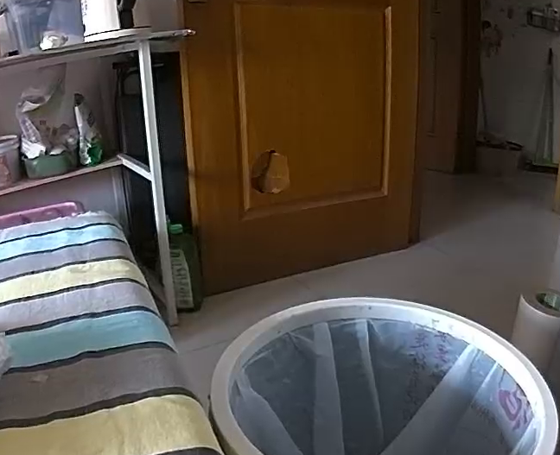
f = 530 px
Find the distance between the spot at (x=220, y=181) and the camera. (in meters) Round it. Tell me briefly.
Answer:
The estimated depth of the spot at (x=220, y=181) from the camera is 1.41 m.
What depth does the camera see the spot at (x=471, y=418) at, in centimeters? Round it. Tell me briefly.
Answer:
In camera coordinates, the spot at (x=471, y=418) has a depth of 41 cm.
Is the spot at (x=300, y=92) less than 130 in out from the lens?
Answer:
Yes
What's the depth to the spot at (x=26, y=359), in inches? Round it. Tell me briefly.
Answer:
In this image, the depth of the spot at (x=26, y=359) is roughly 12 in.
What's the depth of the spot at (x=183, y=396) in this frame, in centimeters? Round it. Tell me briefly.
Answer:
The depth of the spot at (x=183, y=396) is 27 cm.
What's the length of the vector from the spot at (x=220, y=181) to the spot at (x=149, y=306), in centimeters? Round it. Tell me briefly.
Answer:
The estimated distance from the spot at (x=149, y=306) to the spot at (x=220, y=181) is 105 cm.
